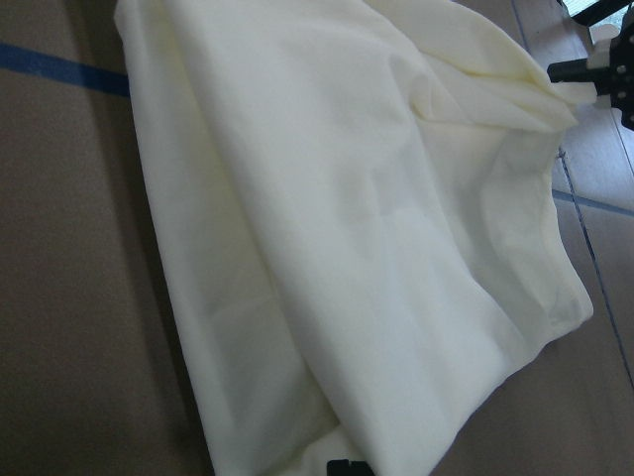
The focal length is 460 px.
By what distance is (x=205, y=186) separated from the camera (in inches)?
7.03

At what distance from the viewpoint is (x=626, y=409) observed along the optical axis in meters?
0.465

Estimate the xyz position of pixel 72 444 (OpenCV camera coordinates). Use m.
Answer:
(-0.072, 0.060, 0.135)

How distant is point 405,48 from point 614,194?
0.574 m

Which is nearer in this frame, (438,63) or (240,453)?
(240,453)

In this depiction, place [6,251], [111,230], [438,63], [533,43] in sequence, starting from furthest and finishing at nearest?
[533,43] → [438,63] → [111,230] → [6,251]

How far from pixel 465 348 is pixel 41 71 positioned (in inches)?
8.98

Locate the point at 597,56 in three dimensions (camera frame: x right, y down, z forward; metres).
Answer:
(0.175, -0.115, 0.286)

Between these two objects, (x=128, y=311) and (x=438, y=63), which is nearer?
(x=128, y=311)

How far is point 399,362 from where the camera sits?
0.641ft

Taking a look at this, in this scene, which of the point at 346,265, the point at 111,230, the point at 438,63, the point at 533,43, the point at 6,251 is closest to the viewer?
the point at 6,251

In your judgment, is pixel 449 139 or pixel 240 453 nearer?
pixel 240 453

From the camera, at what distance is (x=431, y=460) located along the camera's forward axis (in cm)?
19.0

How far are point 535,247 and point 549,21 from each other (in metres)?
0.548

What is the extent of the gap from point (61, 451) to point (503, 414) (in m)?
0.265

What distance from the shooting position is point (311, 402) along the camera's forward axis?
0.557 ft

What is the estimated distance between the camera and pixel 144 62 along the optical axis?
175 mm

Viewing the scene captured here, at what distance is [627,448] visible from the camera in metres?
0.439

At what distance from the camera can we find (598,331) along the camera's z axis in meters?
0.473

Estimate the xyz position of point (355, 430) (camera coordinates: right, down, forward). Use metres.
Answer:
(0.013, 0.068, 0.164)

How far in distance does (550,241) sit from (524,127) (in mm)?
95

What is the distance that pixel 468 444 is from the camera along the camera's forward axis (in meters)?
0.266

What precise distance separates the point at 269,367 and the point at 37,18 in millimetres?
151
